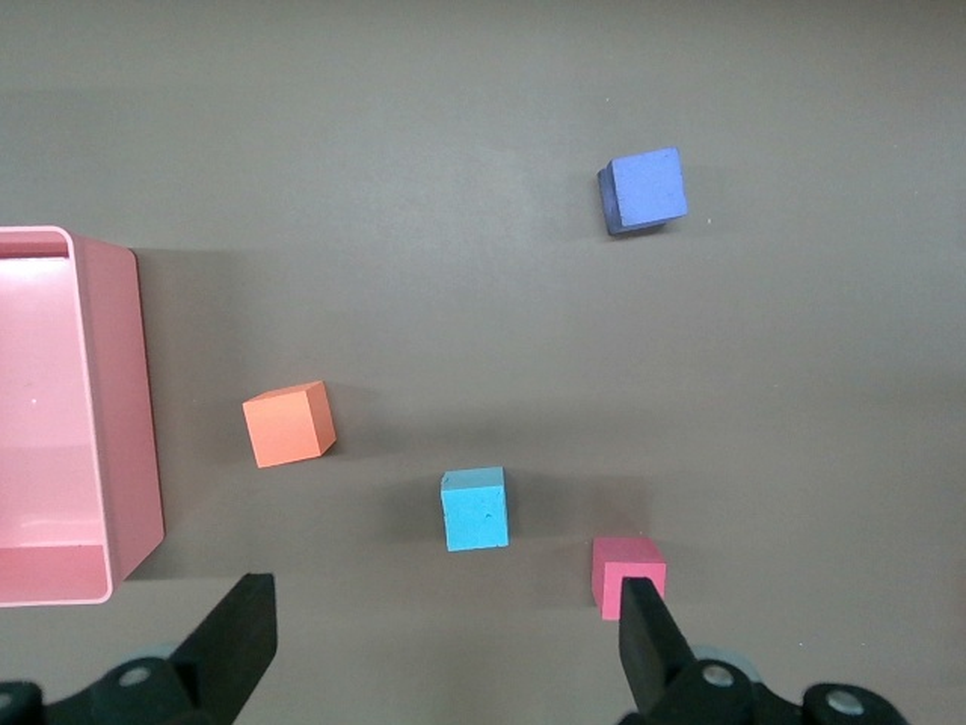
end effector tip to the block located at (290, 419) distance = 40.1 cm
